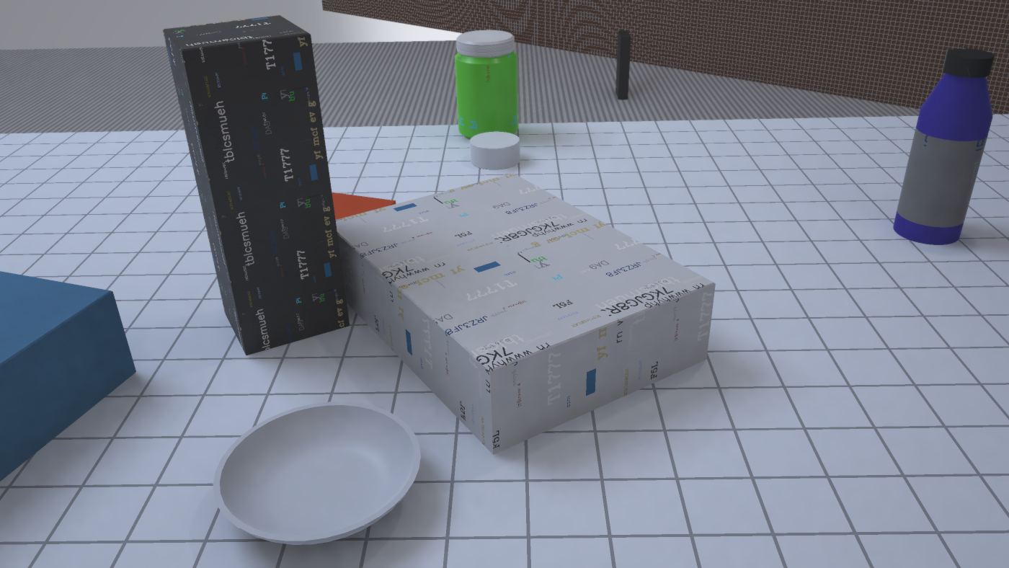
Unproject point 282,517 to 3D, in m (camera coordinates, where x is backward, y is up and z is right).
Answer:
(-0.390, -0.111, -0.105)

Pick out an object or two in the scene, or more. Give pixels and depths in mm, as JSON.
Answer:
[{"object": "cylinder", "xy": [494, 150], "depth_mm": 776}, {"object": "bottle", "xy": [946, 151], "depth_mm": 595}]

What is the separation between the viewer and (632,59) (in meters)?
4.525

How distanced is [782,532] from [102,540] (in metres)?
0.316

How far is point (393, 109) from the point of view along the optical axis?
3.866 meters

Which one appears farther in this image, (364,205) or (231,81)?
(364,205)

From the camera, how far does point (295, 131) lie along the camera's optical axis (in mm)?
471

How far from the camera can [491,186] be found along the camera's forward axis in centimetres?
60.9

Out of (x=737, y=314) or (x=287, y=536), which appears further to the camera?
(x=737, y=314)

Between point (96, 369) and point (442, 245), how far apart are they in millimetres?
214

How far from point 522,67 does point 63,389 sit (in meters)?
4.221

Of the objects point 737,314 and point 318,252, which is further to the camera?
point 737,314

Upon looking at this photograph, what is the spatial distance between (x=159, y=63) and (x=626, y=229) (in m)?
4.731

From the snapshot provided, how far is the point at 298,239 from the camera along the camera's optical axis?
0.501 m

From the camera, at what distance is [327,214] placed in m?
0.503

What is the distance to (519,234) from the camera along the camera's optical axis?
536mm

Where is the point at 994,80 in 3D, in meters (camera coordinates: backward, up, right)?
(-3.465, 0.856, 2.059)

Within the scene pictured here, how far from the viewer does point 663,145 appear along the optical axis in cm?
83.5
